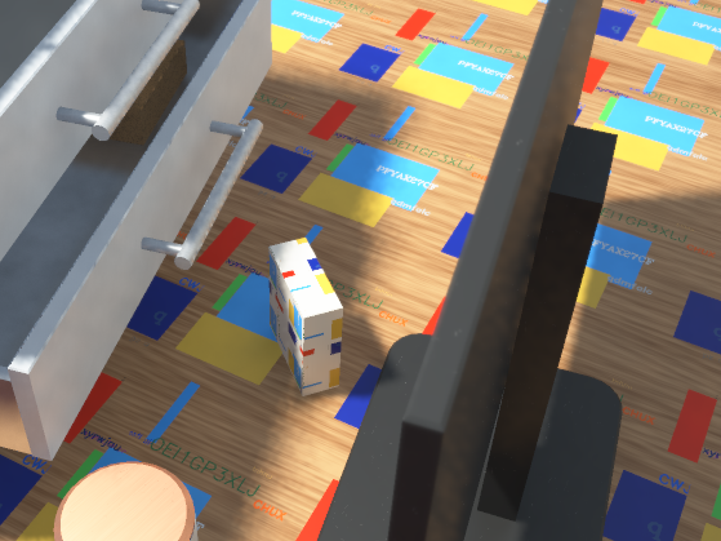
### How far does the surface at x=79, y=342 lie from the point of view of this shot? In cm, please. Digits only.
58.5

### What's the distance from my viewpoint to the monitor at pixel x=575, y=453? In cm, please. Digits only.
71.8

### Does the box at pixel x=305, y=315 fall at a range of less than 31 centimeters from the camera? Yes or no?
no

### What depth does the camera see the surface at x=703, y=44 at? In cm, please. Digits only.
110.5

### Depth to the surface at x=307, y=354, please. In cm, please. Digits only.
72.1

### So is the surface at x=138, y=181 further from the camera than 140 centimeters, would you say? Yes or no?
no

